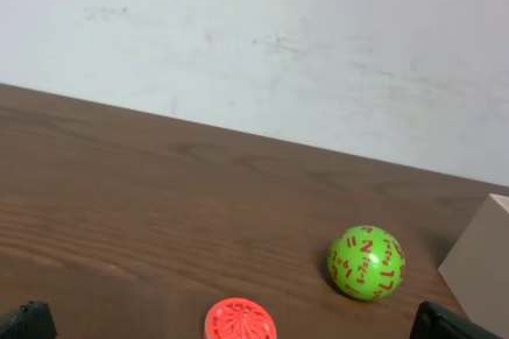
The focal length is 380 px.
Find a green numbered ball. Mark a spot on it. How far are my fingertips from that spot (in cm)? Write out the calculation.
Where the fingertips would meet: at (222, 322), depth ≈ 9.5 cm
Green numbered ball: at (367, 256), depth ≈ 31.6 cm
Forward = object depth − fingertip depth = 31.6 − 9.5 = 22.1 cm
Right of the fingertips ≈ 11.9 cm
Down from the fingertips ≈ 2.3 cm
Distance = √(forward² + right² + down²) = √(22.1² + 11.9² + 2.3²) = 25.2 cm
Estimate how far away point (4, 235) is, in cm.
32.3
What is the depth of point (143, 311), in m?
0.289
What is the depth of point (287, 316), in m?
0.316
